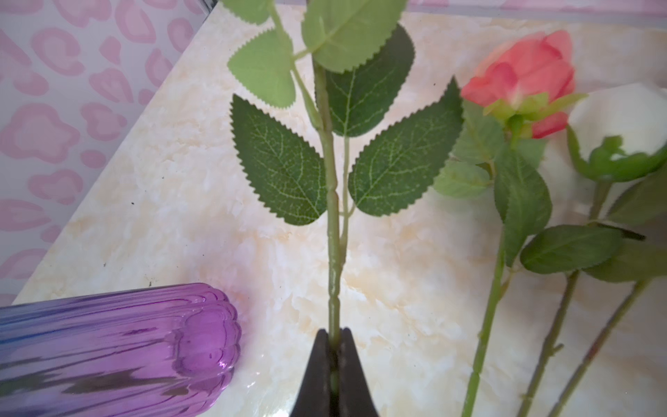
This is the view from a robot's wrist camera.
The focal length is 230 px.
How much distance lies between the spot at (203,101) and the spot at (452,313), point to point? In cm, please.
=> 41.2
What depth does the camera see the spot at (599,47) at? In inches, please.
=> 8.1
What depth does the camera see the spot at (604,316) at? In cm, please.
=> 15.3
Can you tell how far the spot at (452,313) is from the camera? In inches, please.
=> 7.1
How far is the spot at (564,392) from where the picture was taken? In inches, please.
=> 5.8
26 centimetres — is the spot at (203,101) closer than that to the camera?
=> no
